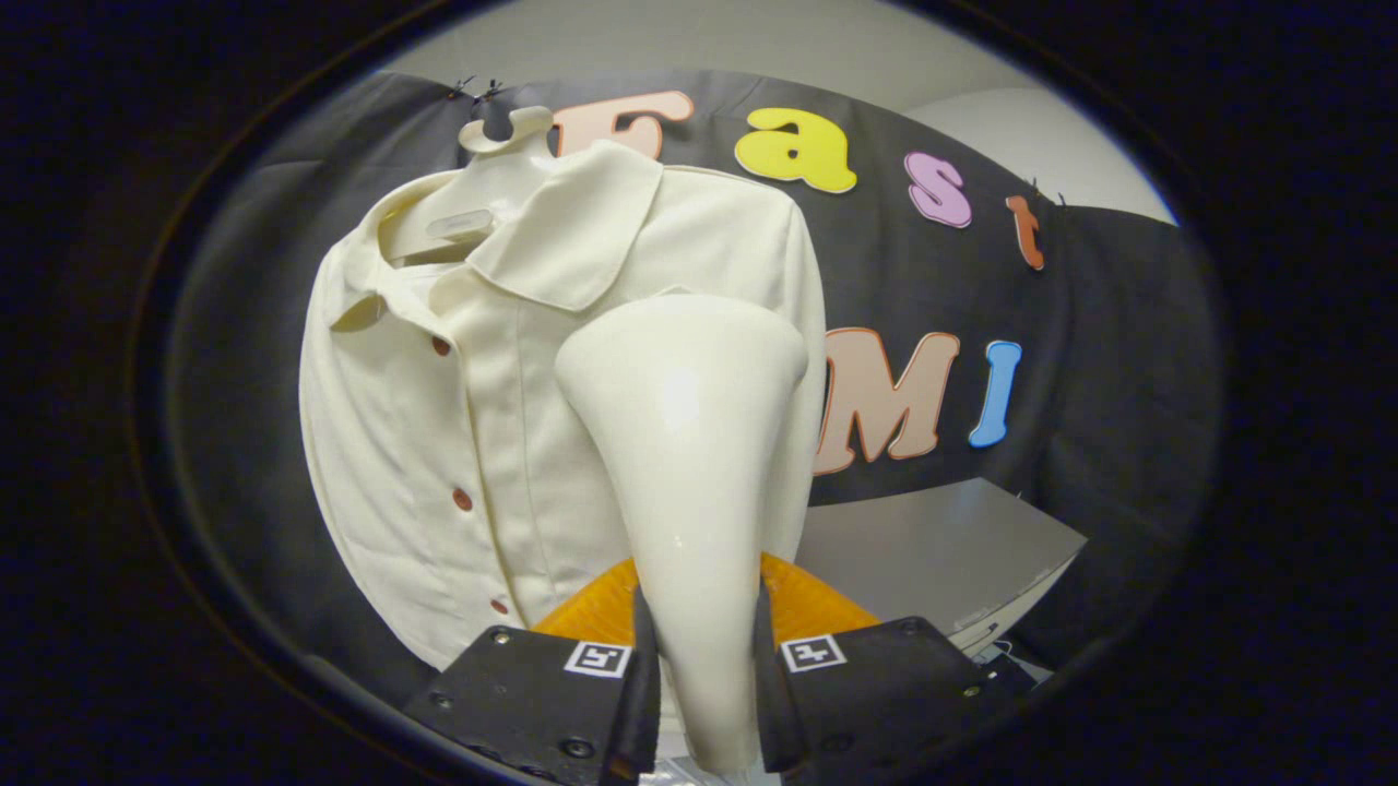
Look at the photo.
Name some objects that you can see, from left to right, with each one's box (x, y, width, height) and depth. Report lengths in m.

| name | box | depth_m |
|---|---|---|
| cream button jacket | [299, 141, 527, 528] | 0.162 |
| yellow letter | [815, 329, 144, 146] | 0.638 |
| purple letter | [904, 152, 68, 76] | 0.516 |
| blue letter | [969, 341, 53, 107] | 0.635 |

